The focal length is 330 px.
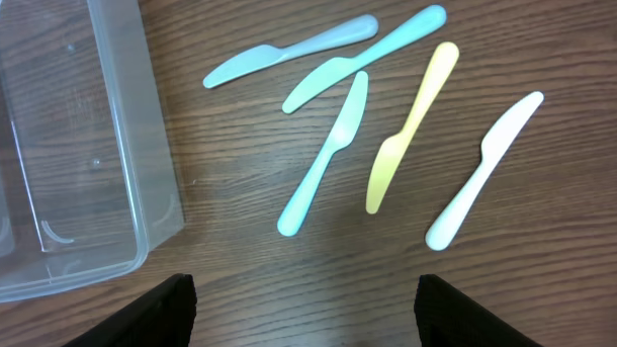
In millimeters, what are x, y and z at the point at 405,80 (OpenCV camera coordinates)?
(91, -88, 313)

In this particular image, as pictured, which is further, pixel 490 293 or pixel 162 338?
pixel 490 293

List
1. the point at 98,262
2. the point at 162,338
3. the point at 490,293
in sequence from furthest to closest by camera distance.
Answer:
the point at 490,293 > the point at 98,262 > the point at 162,338

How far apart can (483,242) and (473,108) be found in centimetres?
12.7

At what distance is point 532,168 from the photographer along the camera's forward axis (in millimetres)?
310

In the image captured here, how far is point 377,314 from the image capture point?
32.5cm

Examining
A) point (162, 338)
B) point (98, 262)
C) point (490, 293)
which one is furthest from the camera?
point (490, 293)

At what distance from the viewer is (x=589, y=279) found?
12.31 inches

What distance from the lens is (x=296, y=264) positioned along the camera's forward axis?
0.326 meters

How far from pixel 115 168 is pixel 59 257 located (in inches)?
4.44

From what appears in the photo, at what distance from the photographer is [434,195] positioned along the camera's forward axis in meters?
0.316

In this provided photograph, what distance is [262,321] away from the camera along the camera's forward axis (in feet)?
1.086

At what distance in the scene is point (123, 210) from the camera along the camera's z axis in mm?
332

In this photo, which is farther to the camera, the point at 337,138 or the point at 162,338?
the point at 337,138

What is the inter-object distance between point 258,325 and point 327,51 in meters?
0.281

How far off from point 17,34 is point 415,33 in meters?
0.402

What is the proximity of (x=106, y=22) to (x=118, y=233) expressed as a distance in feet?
0.674

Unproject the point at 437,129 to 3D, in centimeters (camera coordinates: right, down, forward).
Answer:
(12.2, -4.1, 31.3)

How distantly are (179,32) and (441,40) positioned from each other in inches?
9.99

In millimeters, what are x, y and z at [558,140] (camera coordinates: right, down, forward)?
(232, -31, 308)

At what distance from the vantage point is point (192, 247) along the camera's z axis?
33.1 centimetres

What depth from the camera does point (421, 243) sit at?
0.319 m

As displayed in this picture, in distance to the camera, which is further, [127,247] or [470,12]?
[127,247]
